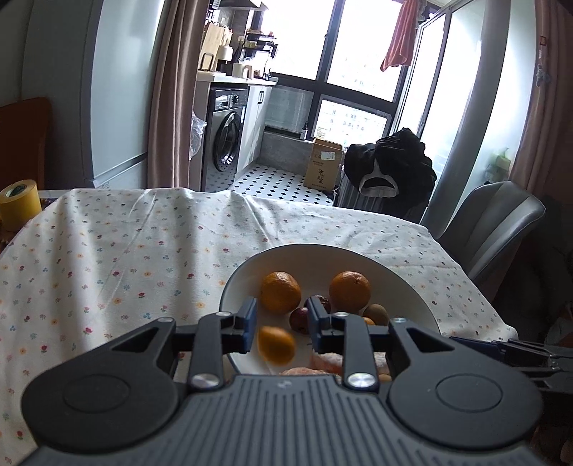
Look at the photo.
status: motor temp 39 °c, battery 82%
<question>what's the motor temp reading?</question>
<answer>39 °c</answer>
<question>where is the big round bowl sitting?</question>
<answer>it's on the table, on top of the patterned white tablecloth.</answer>
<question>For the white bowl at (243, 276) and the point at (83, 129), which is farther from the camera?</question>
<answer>The point at (83, 129) is deeper.</answer>
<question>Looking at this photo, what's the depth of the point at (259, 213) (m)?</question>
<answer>Roughly 0.411 meters.</answer>
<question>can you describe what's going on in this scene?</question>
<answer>a black gripper is reaching over a table with a speckled white cloth, in front of a bowl of round fruit or vegetables. behind it there are chairs, one with dark clothing on it, and a cardboard box on the floor. further back there's a front-loading washing machine and big bright windows.</answer>
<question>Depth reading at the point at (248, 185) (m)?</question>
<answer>Looks like 2.285 meters.</answer>
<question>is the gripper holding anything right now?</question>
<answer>nothing that i can clearly see</answer>
